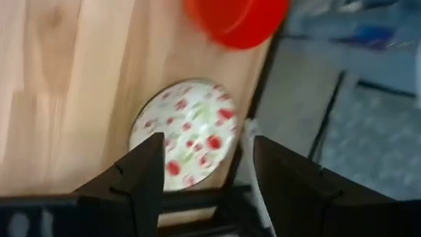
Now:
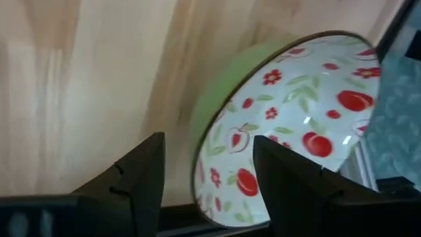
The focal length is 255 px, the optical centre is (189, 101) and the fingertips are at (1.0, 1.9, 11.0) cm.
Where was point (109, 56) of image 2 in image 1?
[86, 99]
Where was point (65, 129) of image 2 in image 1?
[61, 144]
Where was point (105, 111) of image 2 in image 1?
[84, 131]
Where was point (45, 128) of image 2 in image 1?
[51, 142]
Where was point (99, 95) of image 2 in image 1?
[81, 122]
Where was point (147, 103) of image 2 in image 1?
[108, 124]
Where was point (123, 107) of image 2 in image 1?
[94, 129]
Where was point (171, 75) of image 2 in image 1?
[121, 108]
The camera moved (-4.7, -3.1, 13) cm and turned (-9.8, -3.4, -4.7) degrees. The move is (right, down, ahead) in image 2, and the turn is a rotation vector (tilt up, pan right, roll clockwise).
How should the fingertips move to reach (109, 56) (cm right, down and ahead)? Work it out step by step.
Same point in image 1: (86, 99)
Lens distortion: small
With the camera's turn undone = (86, 99) rotated by (9.8, 3.4, 4.7) degrees = (104, 48)
Disparity in y = 48 − 56 = -8 px, too small to triangulate
Estimated depth ≈ 13.6 cm
Right of the camera = (x − centre x) × depth ÷ focal length = (109 − 189) × 13.6 ÷ 255 = -4.3 cm
Down from the camera = (y − centre y) × depth ÷ focal length = (56 − 101) × 13.6 ÷ 255 = -2.4 cm
From the fingertips = (right, down, depth) − fingertips = (-4.3, -2.4, 13.6) − (1.0, 1.9, 11.0) = (-5.3, -4.3, 2.6) cm
If I closed now, would that point be between the fingertips? no
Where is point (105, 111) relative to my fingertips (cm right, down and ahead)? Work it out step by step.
Same point in image 1: (84, 131)
Lens distortion: small
With the camera's turn undone = (84, 131) rotated by (9.8, 3.4, 4.7) degrees = (101, 79)
Disparity in y = 79 − 111 = -32 px
Pixels from centre = 79 − 101 = -22 px
Depth = (focal length × move down − pixels from centre × move ahead) ÷ disparity = (255 × (-3.1) − (-22) × 13) ÷ (-32) = (-790.5 − (-286)) ÷ (-32) = -504.5 ÷ (-32) = 15.8 cm
Right of the camera = (x − centre x) × depth ÷ focal length = (105 − 189) × 15.8 ÷ 255 = -5.2 cm
Down from the camera = (y − centre y) × depth ÷ focal length = (111 − 101) × 15.8 ÷ 255 = 0.6 cm
From the fingertips = (right, down, depth) − fingertips = (-5.2, 0.6, 15.8) − (1.0, 1.9, 11.0) = (-6.2, -1.3, 4.8) cm
If I closed now, would that point be between the fingertips? no
